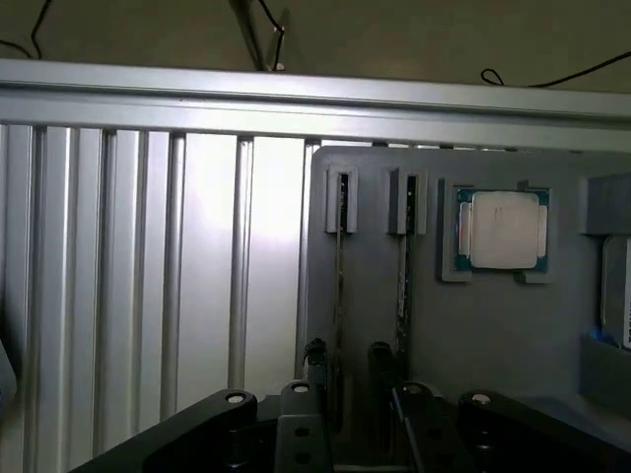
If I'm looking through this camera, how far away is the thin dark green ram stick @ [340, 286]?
approximately 22 cm
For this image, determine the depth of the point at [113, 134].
approximately 23 cm
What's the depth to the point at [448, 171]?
approximately 22 cm
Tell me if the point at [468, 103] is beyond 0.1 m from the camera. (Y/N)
Y
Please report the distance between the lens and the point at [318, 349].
approximately 15 cm
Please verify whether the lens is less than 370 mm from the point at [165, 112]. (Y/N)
Y
